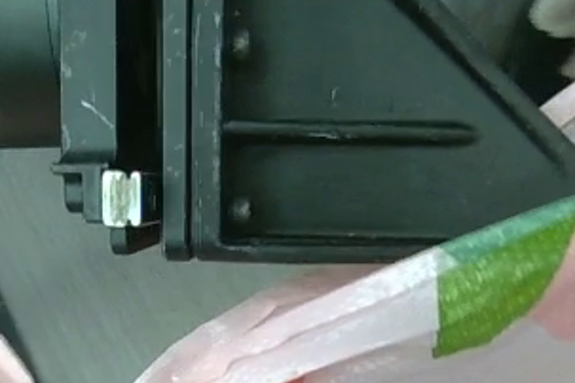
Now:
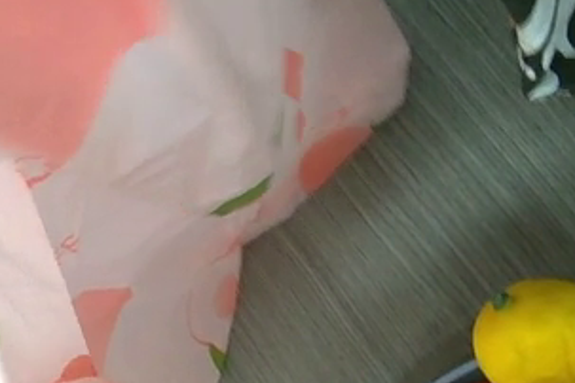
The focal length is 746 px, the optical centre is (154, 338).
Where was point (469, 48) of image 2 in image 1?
hidden
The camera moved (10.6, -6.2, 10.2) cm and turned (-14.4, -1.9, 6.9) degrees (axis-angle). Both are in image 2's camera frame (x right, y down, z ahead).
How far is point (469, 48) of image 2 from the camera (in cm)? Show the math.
In image 1: hidden, so can't triangulate
Estimated depth ≈ 32.2 cm
